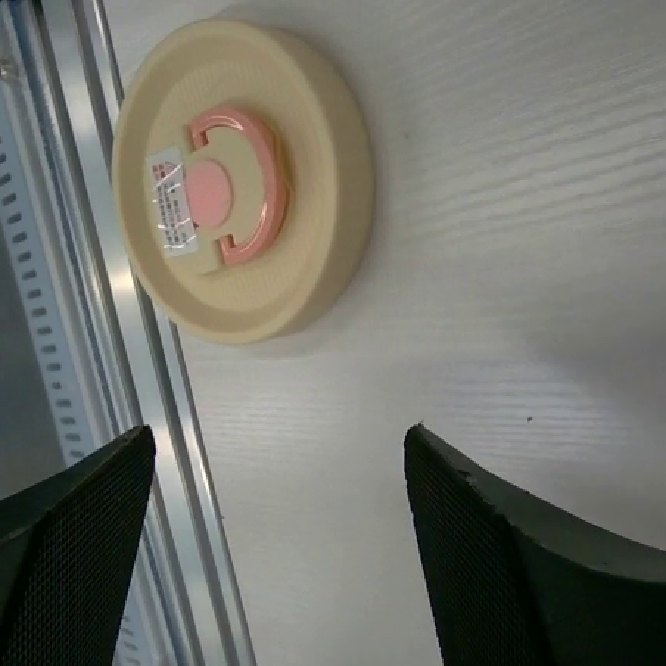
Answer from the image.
Query: Tell me the gap between the fingertips and the round cream plastic lid located at (242, 158). (Unit: mm) Number only.
Result: 102
